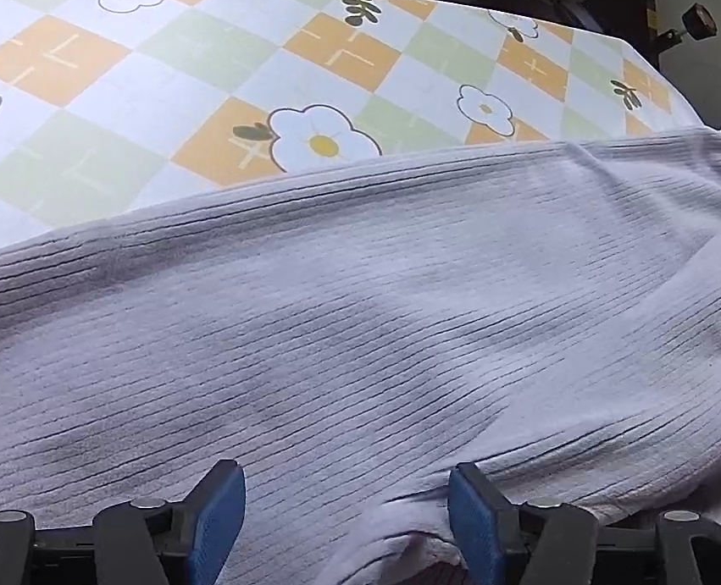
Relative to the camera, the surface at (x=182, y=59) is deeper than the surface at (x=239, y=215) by 6 cm.
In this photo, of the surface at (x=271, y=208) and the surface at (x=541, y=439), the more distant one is the surface at (x=271, y=208).
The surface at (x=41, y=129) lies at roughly 23 cm from the camera.
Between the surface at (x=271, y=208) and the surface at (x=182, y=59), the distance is 11 cm.
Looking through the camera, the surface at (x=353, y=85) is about 32 cm away.
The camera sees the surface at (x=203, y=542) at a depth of 10 cm.
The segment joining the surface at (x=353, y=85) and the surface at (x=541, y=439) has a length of 22 cm.
